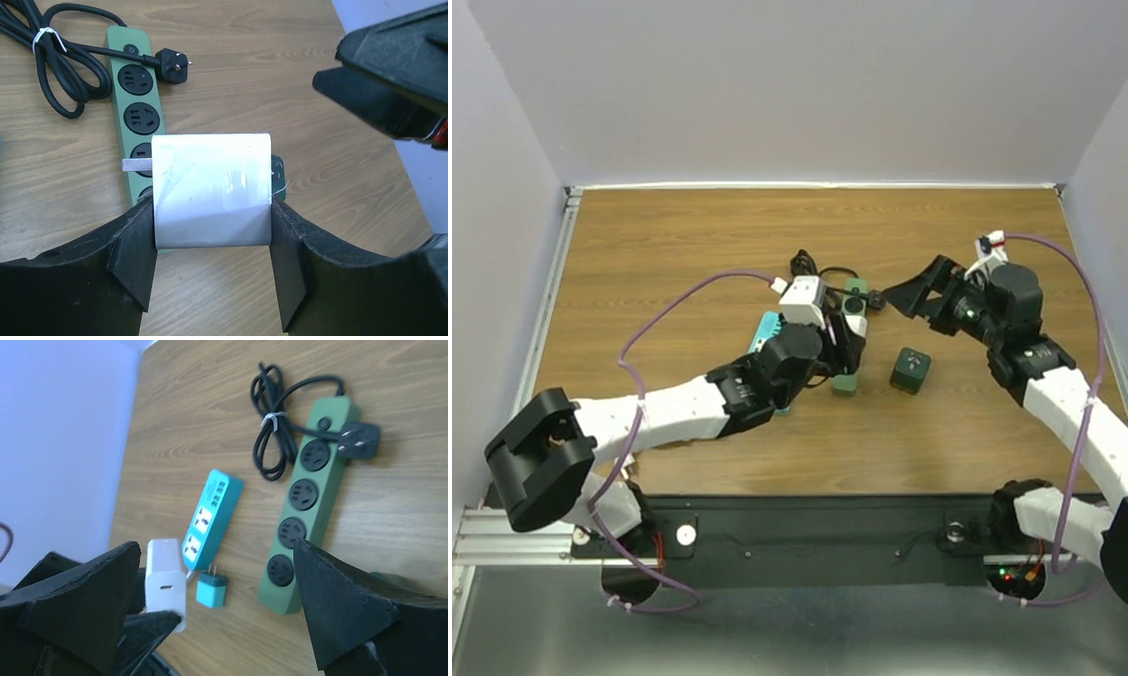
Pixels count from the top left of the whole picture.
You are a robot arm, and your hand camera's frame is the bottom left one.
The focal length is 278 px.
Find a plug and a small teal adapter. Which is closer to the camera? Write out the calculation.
Plug: at (165, 581), depth: about 19.8 cm
Small teal adapter: at (211, 588), depth: about 39.2 cm
Depths: 19.8 < 39.2
Closer: plug
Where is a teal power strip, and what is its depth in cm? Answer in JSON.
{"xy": [210, 515], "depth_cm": 41.4}
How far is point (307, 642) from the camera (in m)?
0.307
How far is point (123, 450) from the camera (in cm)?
81.7
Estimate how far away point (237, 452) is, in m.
0.435
